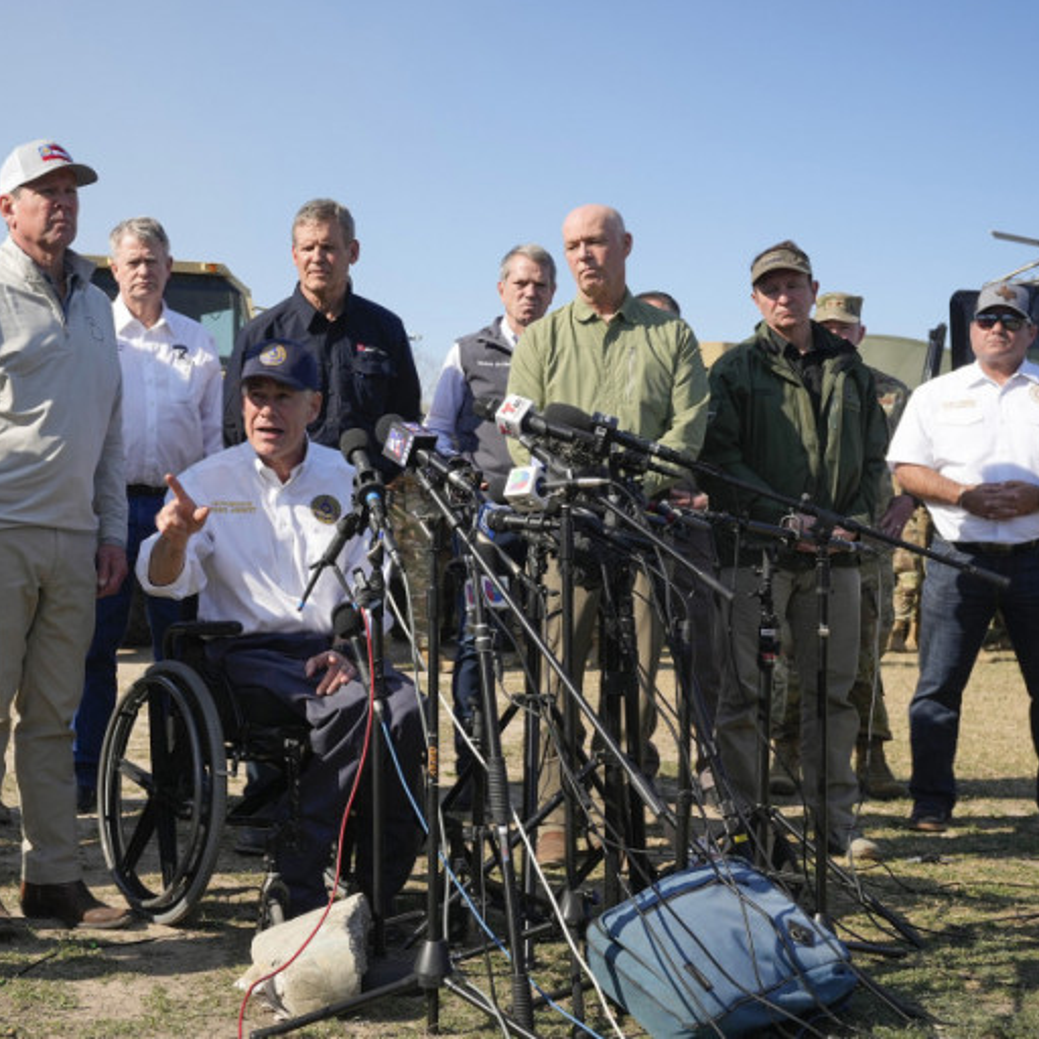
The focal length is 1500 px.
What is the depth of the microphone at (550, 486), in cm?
362.5
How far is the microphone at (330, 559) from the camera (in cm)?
348.6
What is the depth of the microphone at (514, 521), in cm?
354.9
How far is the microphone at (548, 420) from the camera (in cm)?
367.0
